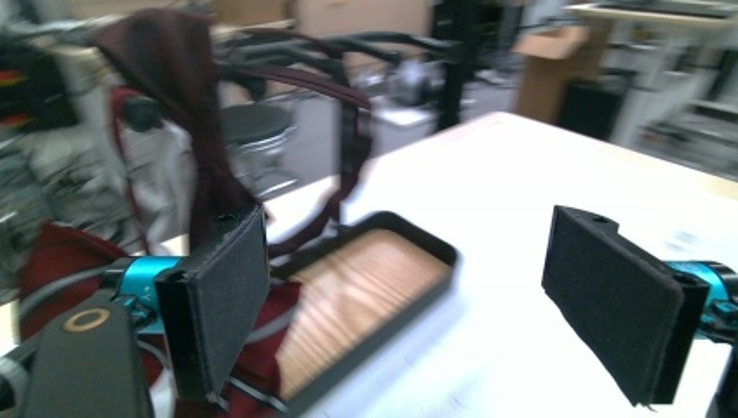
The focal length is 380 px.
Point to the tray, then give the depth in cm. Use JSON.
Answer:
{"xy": [436, 249], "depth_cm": 33.4}

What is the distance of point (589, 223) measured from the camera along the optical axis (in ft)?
0.283

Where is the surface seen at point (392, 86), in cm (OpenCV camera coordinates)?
(14.9, -79.0, 243.3)

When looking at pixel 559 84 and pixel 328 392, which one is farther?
pixel 559 84

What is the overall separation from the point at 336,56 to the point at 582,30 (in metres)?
2.243

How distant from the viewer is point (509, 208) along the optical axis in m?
0.427

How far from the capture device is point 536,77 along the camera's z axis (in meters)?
2.082

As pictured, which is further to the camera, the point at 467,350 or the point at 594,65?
the point at 594,65

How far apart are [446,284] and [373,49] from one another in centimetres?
18.5

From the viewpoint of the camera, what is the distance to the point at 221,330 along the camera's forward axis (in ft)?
0.241

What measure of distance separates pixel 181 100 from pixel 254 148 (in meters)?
0.998

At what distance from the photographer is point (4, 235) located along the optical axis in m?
1.142

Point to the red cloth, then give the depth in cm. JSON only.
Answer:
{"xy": [167, 65], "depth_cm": 14.8}

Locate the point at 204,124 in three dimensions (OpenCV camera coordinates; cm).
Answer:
(-7.0, -3.6, 15.9)

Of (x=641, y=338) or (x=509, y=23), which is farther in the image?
(x=509, y=23)

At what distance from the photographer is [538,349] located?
0.274 meters

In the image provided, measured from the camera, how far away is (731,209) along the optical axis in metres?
0.434

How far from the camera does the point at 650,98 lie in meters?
1.749

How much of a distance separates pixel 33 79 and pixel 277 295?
8.506 feet
